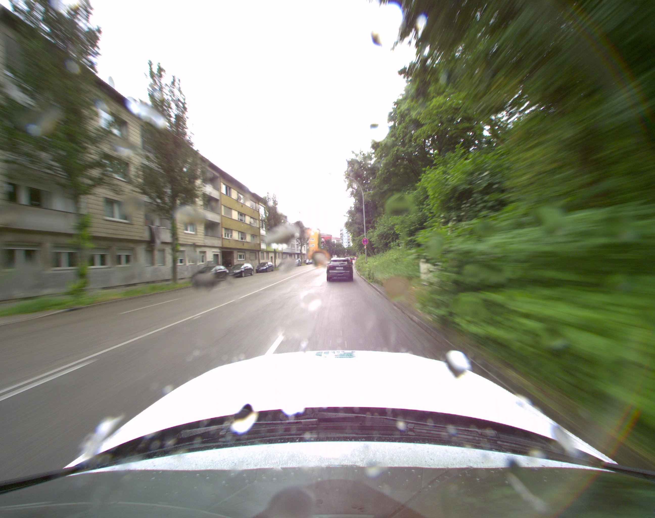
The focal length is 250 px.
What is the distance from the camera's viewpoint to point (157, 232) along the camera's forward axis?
2017 cm

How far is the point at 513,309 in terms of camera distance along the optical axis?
2.67 meters

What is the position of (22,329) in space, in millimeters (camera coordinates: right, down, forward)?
(-8420, 1939, 6662)

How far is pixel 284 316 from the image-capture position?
689 centimetres

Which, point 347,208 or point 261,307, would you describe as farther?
point 347,208

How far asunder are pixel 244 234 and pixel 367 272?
90.6 ft

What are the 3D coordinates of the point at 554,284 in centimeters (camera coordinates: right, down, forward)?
(294, 35, 324)

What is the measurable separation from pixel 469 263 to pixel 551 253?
4.65ft

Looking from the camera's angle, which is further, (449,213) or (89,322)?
(449,213)

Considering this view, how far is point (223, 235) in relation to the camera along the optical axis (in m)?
31.8

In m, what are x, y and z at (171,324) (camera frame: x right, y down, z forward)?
(-4.00, 1.65, 6.12)

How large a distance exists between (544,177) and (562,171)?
40 cm

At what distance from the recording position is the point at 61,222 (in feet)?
43.4

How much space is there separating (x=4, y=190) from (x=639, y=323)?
19.8 meters

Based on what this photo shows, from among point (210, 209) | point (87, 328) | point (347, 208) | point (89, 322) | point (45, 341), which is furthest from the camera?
point (347, 208)

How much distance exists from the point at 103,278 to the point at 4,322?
923cm

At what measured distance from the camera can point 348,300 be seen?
899 centimetres

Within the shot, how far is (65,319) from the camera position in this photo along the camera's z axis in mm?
7713

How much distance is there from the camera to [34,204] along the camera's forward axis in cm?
1435

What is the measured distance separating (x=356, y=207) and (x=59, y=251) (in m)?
30.1

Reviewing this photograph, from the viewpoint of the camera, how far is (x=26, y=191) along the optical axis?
41.8 feet

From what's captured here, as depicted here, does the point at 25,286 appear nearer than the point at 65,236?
Yes

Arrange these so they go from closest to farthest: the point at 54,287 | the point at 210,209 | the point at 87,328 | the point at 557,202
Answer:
the point at 557,202 < the point at 87,328 < the point at 54,287 < the point at 210,209
